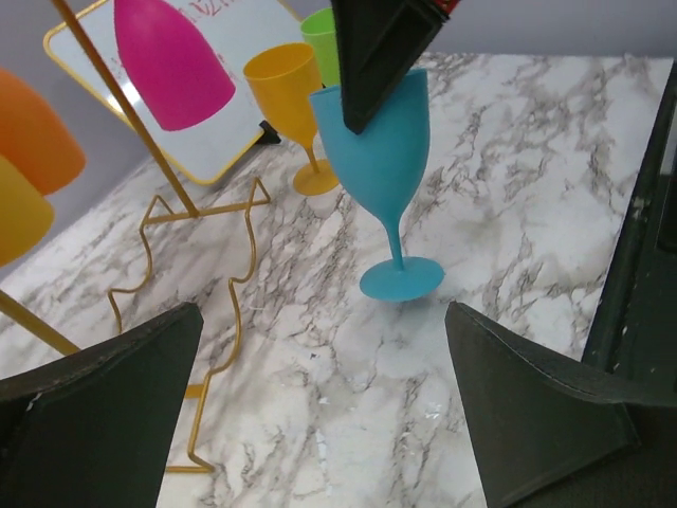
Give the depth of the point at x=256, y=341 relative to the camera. Close to 424 millimetres.
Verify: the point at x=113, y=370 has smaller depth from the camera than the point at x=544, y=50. yes
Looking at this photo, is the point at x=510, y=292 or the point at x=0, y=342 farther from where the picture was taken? The point at x=0, y=342 sits farther back.
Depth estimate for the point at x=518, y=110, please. 569 millimetres or so.
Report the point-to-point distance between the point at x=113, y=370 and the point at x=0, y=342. 576 millimetres
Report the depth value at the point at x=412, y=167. I'd estimate 300 millimetres.
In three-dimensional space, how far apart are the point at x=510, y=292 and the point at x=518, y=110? It comes to 309 millimetres.
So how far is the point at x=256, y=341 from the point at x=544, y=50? About 639 millimetres apart.
